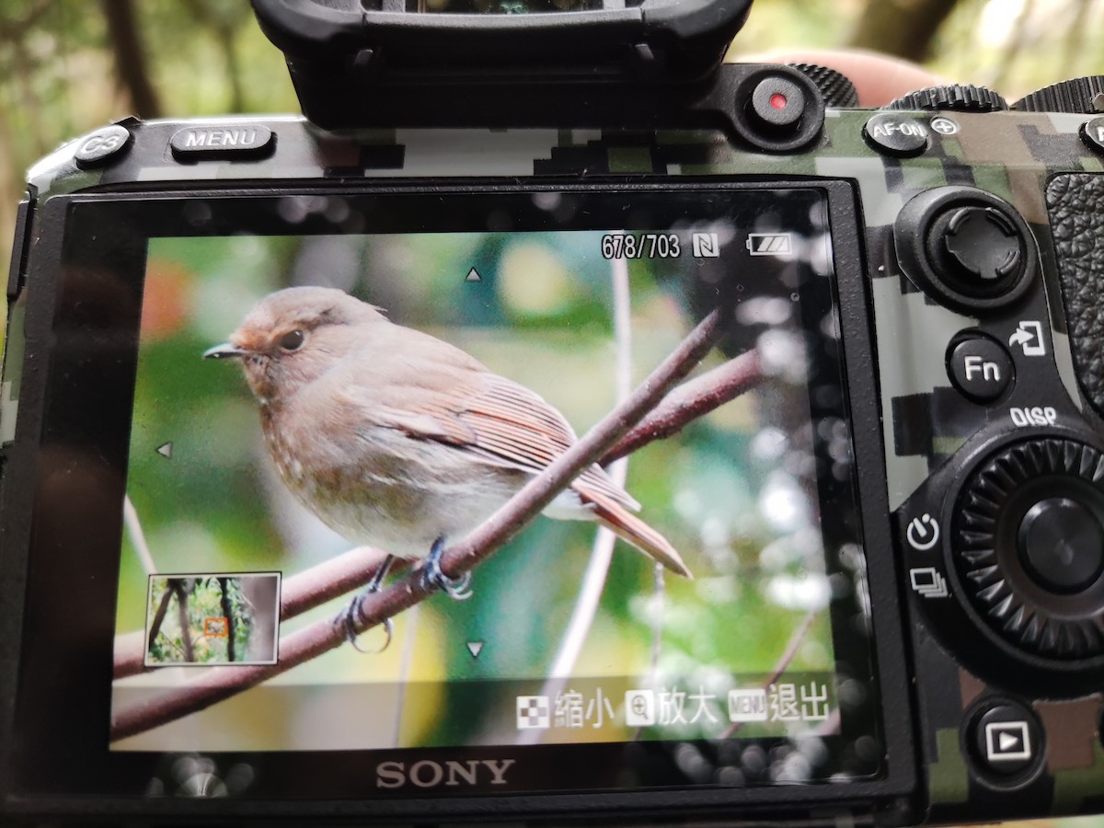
(1) What's the camera's distance to the joystick control at <965, 247>? Say it as you would aloud.
Solution: eleven centimetres
(2) Guess how far the camera lcd screen at <429, 392> is from the lens. Say it as you would aloud.
Solution: eleven centimetres
(3) how far away is pixel <908, 661> from the camera in this shot
Say it as you would aloud.
Solution: eleven centimetres
(4) Depth reading at pixel <977, 139>? Say it as you would aloud.
Solution: eleven centimetres
(5) From where this photo was taken, how far away is pixel <852, 682>? Say it as you would aloud.
Solution: ten centimetres
